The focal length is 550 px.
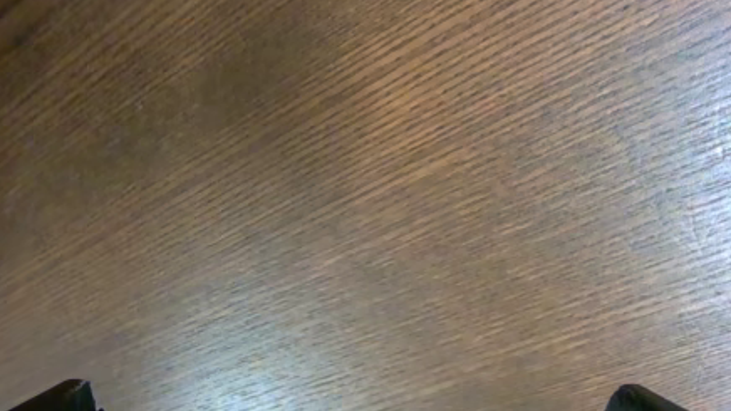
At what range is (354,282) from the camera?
0.19m

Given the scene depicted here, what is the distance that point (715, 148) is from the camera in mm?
154

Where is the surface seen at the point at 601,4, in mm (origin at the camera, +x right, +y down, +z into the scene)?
(62, -53, 145)

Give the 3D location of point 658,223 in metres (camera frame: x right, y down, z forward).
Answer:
(0.087, 0.006, 0.164)

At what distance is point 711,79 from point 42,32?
20.2 cm

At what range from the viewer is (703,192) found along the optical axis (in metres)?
0.16

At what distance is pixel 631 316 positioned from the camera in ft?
0.58

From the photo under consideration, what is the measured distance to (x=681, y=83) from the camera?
0.15 meters

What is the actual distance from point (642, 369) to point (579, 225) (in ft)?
0.19

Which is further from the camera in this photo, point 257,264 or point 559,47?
point 257,264

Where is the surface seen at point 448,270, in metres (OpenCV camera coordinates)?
(0.027, 0.022, 0.182)

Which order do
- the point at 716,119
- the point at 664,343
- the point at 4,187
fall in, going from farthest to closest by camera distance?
the point at 4,187 → the point at 664,343 → the point at 716,119

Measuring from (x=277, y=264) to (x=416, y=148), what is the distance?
0.214ft

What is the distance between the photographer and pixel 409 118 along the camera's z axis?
0.542ft

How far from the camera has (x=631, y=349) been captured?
7.11 inches

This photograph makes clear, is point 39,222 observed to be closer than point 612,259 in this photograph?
No

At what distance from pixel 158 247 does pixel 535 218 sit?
13.3cm

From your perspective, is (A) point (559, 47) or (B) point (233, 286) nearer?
(A) point (559, 47)

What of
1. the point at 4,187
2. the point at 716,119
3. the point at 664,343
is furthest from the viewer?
the point at 4,187

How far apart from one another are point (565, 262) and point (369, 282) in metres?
0.06

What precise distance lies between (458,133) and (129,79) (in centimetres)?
10.8

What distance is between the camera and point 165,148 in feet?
0.60

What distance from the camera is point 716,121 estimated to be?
0.495ft
